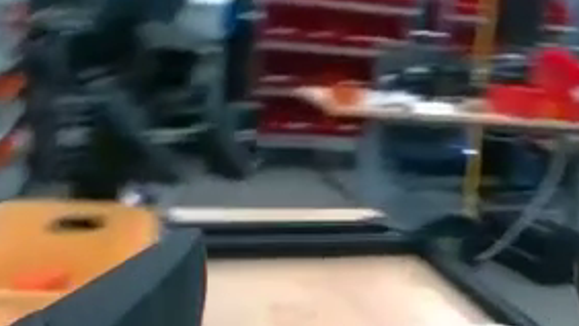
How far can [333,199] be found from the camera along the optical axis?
3755 millimetres

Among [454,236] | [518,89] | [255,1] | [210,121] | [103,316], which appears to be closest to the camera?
[103,316]

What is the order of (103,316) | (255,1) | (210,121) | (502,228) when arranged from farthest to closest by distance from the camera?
1. (255,1)
2. (502,228)
3. (210,121)
4. (103,316)

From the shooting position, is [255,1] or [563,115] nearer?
[563,115]

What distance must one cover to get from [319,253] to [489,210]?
275.9 centimetres

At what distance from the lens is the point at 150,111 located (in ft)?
1.781

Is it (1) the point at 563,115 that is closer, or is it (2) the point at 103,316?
(2) the point at 103,316

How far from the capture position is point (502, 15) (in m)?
3.956

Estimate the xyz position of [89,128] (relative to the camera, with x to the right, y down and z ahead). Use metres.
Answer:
(-0.148, -0.026, 0.500)

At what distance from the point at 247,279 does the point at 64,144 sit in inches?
9.83

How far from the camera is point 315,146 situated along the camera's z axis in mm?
4203

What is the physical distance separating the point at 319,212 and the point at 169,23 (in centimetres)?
36.7

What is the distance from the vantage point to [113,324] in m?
0.073

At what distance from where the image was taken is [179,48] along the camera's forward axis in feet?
1.771

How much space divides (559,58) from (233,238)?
98.29 inches

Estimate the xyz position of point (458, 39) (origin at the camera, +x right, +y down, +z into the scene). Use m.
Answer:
(1.135, -0.825, 4.371)

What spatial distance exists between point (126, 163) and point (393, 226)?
1.291 ft

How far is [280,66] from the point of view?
4.162 meters

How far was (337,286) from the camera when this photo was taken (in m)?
0.674

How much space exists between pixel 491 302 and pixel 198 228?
0.321 metres

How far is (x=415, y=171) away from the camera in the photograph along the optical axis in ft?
10.878

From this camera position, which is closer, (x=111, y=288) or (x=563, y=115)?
(x=111, y=288)

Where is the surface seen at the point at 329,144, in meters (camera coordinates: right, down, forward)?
(0.255, -0.118, 4.162)
